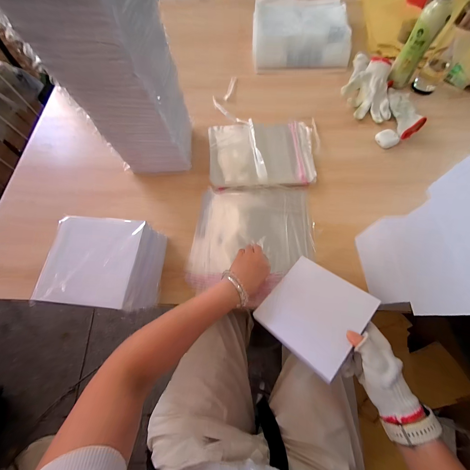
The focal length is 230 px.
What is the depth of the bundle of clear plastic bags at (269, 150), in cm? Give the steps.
Edge pixels: (209, 155), (312, 151)
True size ≈ 26.6 cm
Size in the image = sqrt((312 - 209)^2 + (155 - 151)^2) = 103 px
Depth = focal length * true size / size in the image = 230 * 26.6 / 103 = 59.4 cm
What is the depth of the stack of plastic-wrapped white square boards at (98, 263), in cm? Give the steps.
Edge pixels: (42, 266), (163, 266)
True size ≈ 22.7 cm
Size in the image = 163 - 42 = 121 px
Depth = focal length * true size / size in the image = 230 * 22.7 / 121 = 43.1 cm
